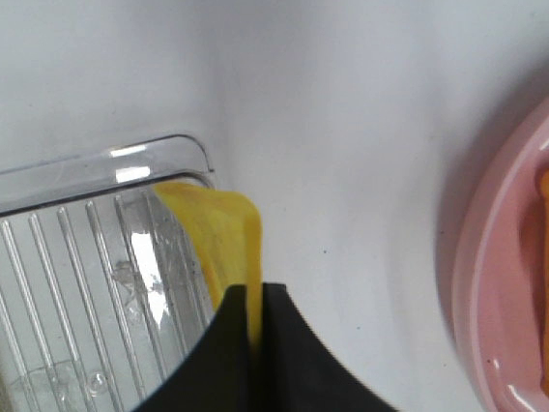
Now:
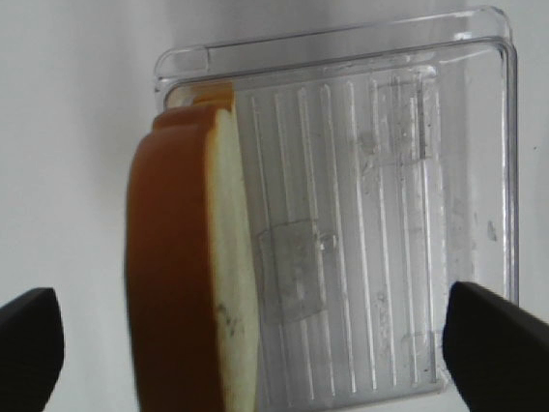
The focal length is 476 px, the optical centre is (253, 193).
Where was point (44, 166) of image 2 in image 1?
out of view
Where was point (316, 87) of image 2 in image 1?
[51, 213]
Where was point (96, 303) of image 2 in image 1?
out of view
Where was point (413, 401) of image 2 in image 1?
out of view
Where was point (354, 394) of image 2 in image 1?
out of view
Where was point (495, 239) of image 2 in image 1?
hidden
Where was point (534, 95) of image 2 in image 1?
[310, 197]
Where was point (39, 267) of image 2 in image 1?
out of view
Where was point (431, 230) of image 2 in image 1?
hidden
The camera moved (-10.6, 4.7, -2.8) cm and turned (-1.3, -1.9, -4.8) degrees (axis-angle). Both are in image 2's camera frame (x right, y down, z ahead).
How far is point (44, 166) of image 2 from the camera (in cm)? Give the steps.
Match in image 1: out of view, so can't triangulate
Depth by eye ≈ 22.2 cm
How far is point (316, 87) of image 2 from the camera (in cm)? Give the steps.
Match in image 1: (51, 213)
Lens distortion: small
With the camera's turn undone = (51, 213) rotated by (1.3, 1.9, 4.8) degrees = (69, 186)
Shift in x = 69 - 316 = -247 px
Pixels from centre = 69 - 253 = -184 px
Depth = (focal length × move right - pixels from centre × move ahead) / shift = (476 × (-10.6) - (-184) × (-2.8)) / (-247) = (-5045.6 - 515.2) / (-247) = -5560.8 / (-247) = 22.5 cm
